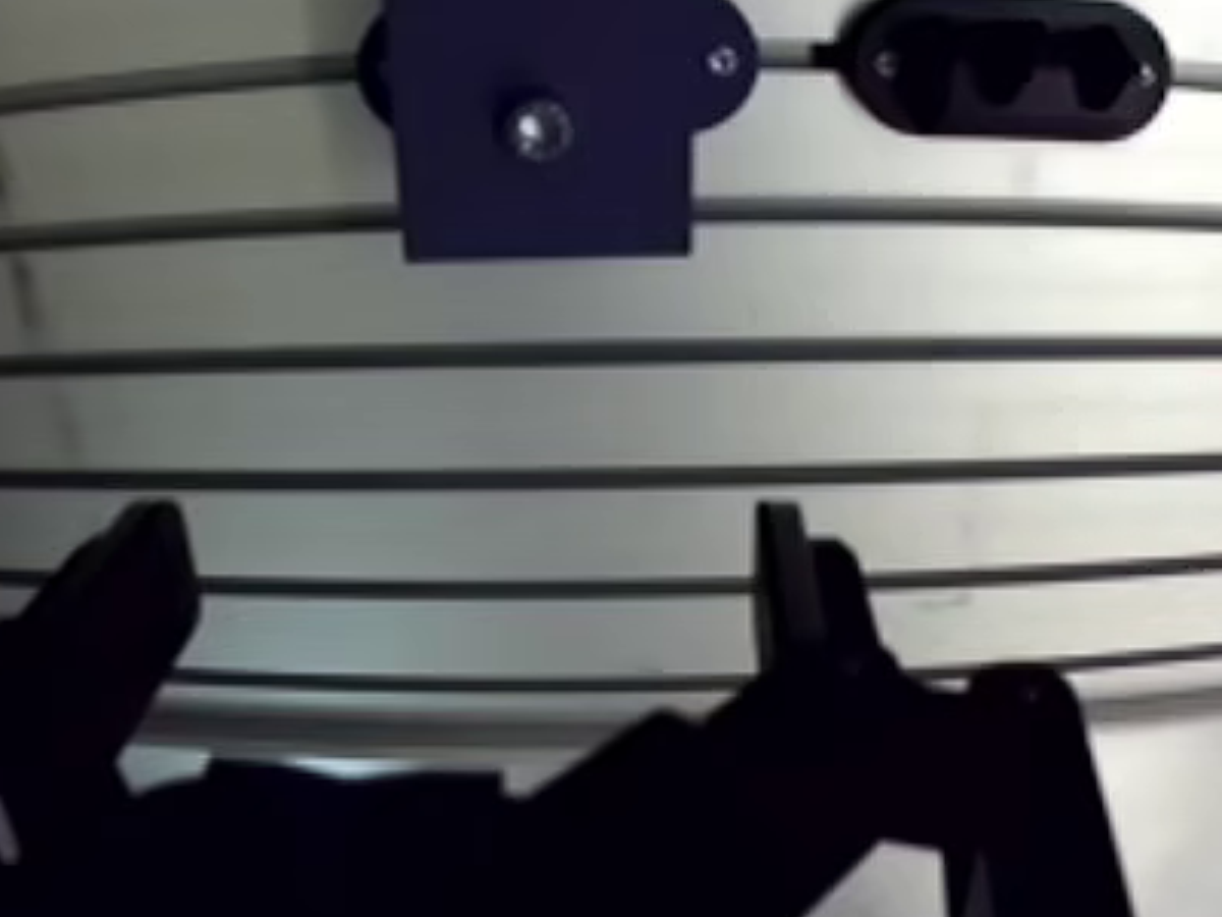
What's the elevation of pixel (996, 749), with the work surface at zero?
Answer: 27.4 centimetres
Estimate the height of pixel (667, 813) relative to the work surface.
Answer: 28.4 centimetres
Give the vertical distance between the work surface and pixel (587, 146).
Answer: 7.1 centimetres
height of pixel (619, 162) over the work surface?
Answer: 7.1 centimetres
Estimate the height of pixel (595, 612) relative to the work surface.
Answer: 0.0 centimetres
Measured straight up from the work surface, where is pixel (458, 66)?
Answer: 7.2 centimetres
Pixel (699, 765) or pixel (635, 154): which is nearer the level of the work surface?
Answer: pixel (635, 154)
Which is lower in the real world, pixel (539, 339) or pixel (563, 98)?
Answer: pixel (539, 339)
